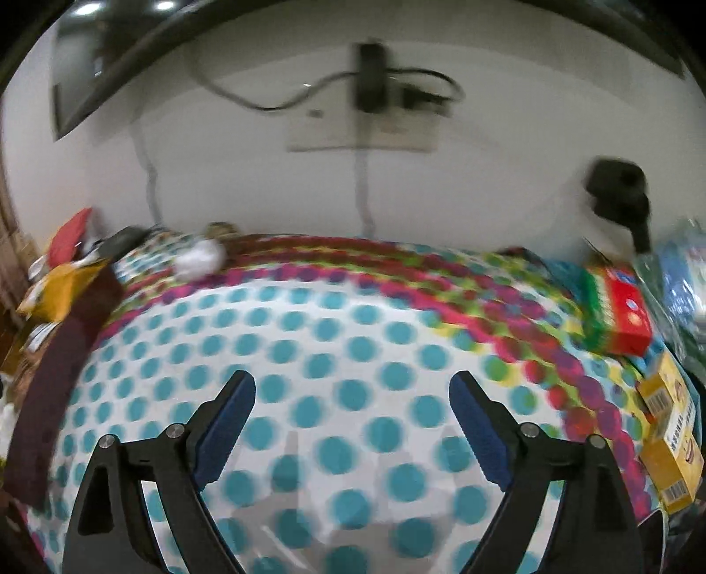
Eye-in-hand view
(1) Compared with pixel (245, 182), is pixel (262, 123) closer to the camera? Format: JSON
Solution: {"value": true}
(2) Quick sanity check: pixel (382, 249) more than 700 mm out from the camera? Format: JSON
Solution: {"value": false}
(3) Quick one: depth of pixel (167, 494)? [millimeters] Format: JSON
Solution: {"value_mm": 41}
(4) What's the distance between pixel (231, 146) and pixel (382, 249)? [millimeters] Format: JSON
Solution: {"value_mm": 244}
(5) what is distance of pixel (231, 146) to the camera
[millimeters] Format: JSON
Solution: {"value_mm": 296}
